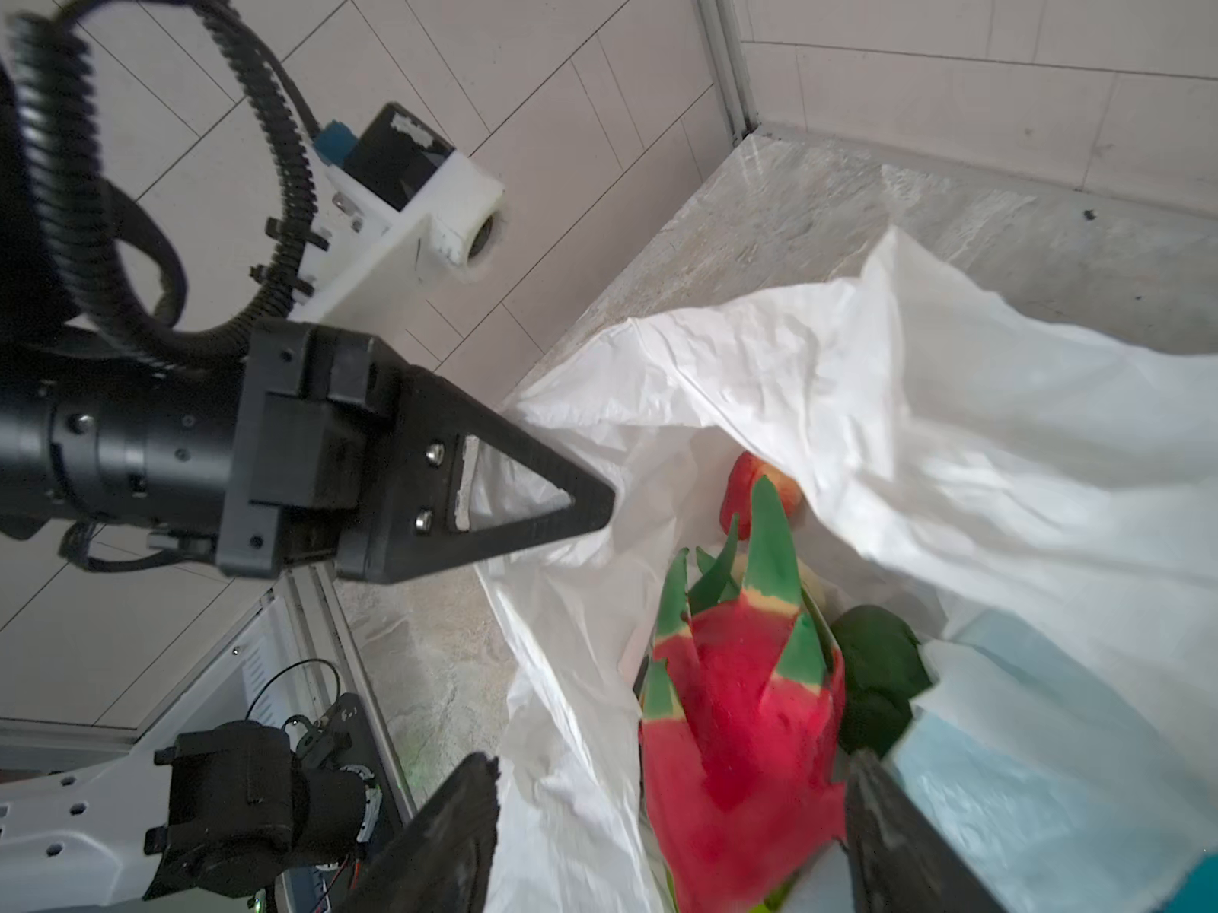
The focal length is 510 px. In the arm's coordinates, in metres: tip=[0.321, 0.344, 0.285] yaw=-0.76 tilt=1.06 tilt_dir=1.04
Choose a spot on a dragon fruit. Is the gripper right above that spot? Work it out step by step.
Dragon fruit: at (745, 676)
Spot straight below the gripper: (837, 804)
Error right in the picture ≈ -0.014 m
Error up in the picture ≈ 0.041 m
Picture right, in the arm's axes = (cos(yaw), sin(yaw)) = (cos(-0.76), sin(-0.76)) = (0.725, -0.689)
Picture up, in the arm's axes = (-sin(yaw), cos(yaw)) = (0.689, 0.725)
Move = error right × picture right + error up × picture up = -0.014 × (0.725, -0.689) + 0.041 × (0.689, 0.725) = (0.018, 0.039) m
Goal = tip + move = (0.321, 0.344) + (0.018, 0.039) = (0.339, 0.383) m
Length of the move = √(0.018² + 0.039²) = 0.043 m
Lined up (within 0.02 m)? 0.043 ≥ 0.02, so no
